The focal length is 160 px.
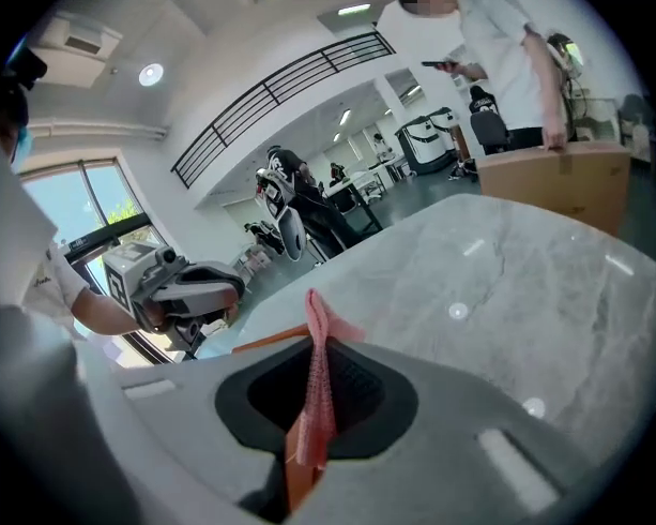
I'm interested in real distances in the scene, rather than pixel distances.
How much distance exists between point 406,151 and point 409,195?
1.201 metres

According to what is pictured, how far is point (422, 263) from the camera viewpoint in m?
0.226

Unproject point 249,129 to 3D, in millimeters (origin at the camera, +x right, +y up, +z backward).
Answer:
(-1625, 2791, -2591)

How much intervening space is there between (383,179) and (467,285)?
13.394ft

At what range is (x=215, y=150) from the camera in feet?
8.582

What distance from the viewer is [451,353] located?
118 mm

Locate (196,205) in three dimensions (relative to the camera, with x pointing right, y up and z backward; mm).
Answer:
(-2996, 1291, -2947)

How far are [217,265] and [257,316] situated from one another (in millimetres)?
259

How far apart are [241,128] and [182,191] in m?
1.916

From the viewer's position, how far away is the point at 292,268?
276.5 centimetres

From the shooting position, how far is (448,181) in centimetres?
194.1

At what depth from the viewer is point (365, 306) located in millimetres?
228

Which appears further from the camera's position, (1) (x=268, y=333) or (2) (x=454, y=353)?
(1) (x=268, y=333)

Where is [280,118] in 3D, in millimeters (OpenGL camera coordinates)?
(-956, 2973, -2589)

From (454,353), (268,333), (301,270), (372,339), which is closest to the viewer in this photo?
(454,353)

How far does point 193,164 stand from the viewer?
2611mm

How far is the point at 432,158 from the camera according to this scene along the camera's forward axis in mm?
2382

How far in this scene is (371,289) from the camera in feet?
0.809

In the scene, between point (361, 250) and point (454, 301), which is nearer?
point (454, 301)

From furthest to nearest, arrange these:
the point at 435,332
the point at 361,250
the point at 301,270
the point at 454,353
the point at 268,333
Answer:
the point at 301,270, the point at 361,250, the point at 268,333, the point at 435,332, the point at 454,353

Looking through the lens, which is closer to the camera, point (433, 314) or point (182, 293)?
point (182, 293)

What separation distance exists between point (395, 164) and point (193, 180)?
15.228 feet

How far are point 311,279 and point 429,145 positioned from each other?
344.2cm
